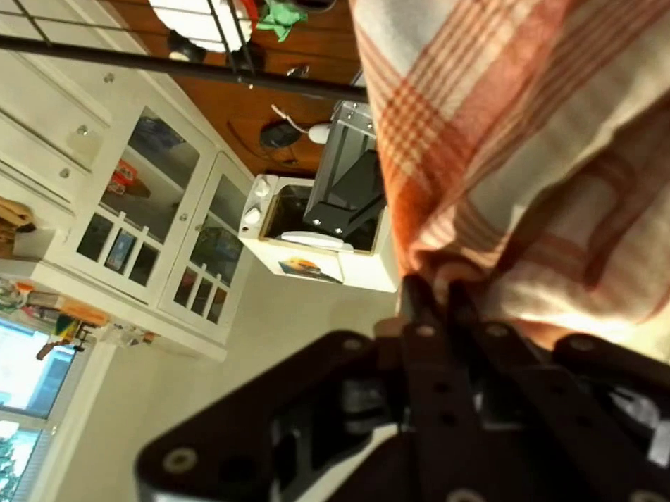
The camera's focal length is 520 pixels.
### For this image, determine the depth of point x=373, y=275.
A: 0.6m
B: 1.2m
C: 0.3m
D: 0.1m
B: 1.2m

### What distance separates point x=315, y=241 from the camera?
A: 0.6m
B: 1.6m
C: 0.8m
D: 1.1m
D: 1.1m

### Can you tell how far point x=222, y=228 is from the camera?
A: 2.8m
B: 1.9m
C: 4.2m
A: 2.8m

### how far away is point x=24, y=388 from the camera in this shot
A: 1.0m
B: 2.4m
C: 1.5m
B: 2.4m

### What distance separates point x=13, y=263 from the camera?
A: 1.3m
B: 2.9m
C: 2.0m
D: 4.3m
C: 2.0m

